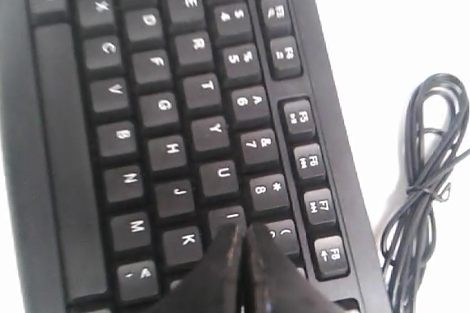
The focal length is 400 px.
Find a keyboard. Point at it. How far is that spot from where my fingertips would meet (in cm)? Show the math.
Where the fingertips would meet: pixel (244, 275), depth ≈ 12.0 cm
Keyboard: pixel (169, 108), depth ≈ 17.1 cm
Ahead = object depth − fingertip depth = 17.1 − 12.0 = 5.1 cm
Right of the fingertips ≈ -3.1 cm
Down from the fingertips ≈ -5.6 cm
Straight-line distance = √(ahead² + right² + down²) = √(5.1² + (-3.1)² + (-5.6)²) = 8.2 cm
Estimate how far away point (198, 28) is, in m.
0.18
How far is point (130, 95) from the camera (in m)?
0.17
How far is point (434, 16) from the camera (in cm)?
20.8
